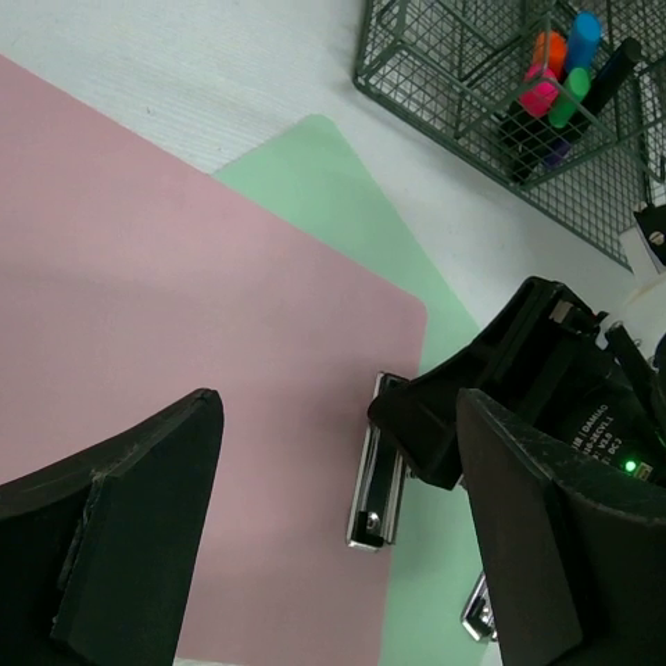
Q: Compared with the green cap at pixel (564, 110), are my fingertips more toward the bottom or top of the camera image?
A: Bottom.
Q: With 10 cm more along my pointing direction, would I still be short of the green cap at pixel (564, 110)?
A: Yes.
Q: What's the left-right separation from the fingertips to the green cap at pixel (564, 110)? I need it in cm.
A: Right by 14.7 cm.
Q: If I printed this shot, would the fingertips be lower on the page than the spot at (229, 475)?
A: No.
